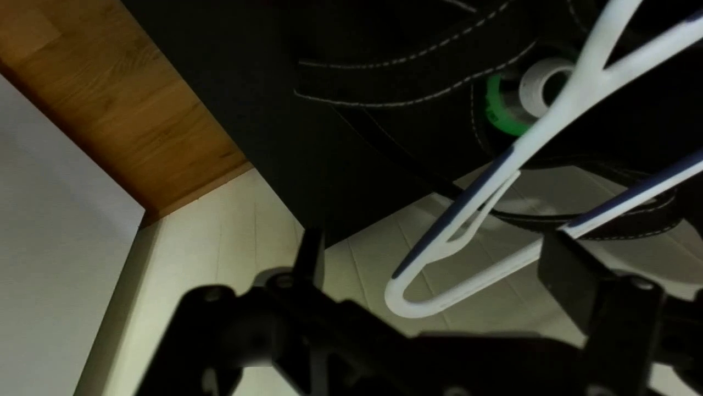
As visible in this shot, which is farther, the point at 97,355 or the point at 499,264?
the point at 97,355

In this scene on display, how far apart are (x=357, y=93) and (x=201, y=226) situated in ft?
2.401

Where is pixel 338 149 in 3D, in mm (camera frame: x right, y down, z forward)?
(-21, -63, 505)

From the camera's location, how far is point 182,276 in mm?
767

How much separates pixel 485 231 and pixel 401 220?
12.5cm

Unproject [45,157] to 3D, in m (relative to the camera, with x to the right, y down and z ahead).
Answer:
(-0.559, -0.076, 0.729)

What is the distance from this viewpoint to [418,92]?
0.679 feet

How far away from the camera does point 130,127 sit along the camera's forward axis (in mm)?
880

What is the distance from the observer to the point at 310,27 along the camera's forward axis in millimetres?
416

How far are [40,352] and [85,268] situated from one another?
16.8 centimetres

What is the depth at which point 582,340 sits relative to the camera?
38.6 cm

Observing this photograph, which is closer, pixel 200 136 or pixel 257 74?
pixel 257 74

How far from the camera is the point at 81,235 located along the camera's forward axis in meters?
0.719

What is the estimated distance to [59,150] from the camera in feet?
2.514

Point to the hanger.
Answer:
(579, 90)

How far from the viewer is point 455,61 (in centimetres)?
18.9

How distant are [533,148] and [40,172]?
2.692 ft

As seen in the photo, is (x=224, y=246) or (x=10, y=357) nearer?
(x=10, y=357)
